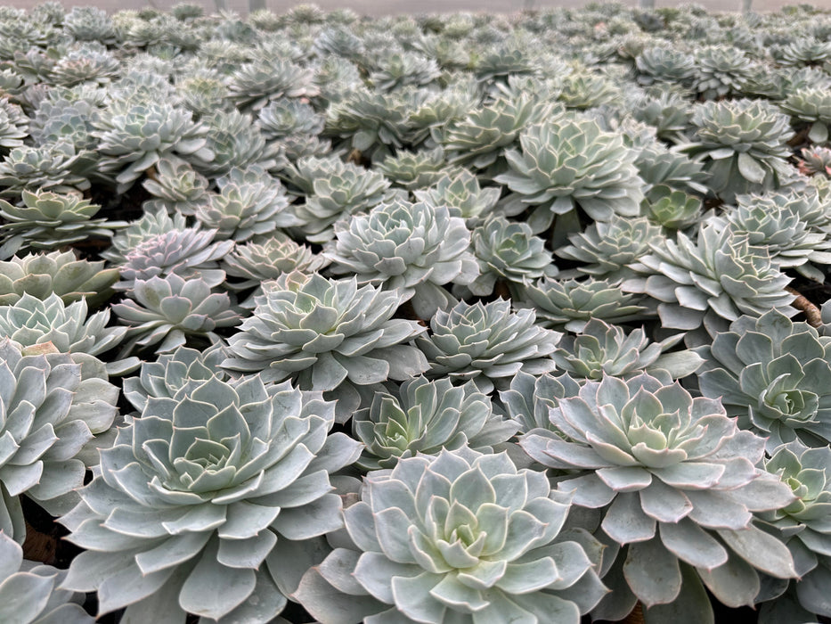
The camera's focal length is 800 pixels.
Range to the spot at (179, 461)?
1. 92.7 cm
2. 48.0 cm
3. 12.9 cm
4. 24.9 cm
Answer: 2.
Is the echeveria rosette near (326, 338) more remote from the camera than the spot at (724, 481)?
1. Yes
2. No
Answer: 1.
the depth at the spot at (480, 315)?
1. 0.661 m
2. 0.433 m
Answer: 1.
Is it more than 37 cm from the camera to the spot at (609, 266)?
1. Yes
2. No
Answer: 1.
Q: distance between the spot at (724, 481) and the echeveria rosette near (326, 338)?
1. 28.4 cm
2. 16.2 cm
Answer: 1.
